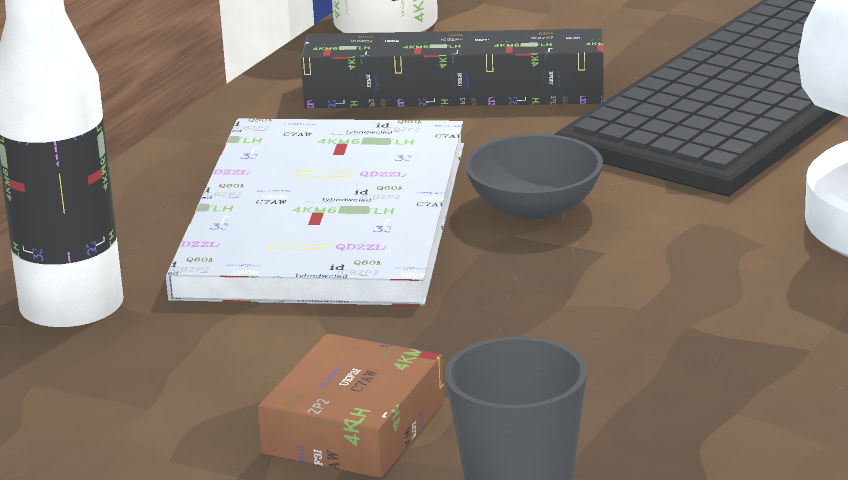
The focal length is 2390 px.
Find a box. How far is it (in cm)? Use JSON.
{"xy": [453, 68], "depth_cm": 159.0}
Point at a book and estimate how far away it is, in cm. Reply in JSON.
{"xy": [321, 213], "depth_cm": 142.9}
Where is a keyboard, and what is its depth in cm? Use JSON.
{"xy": [713, 106], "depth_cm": 154.4}
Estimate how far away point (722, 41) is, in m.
1.641
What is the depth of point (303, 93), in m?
1.604
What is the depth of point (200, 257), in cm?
138.4
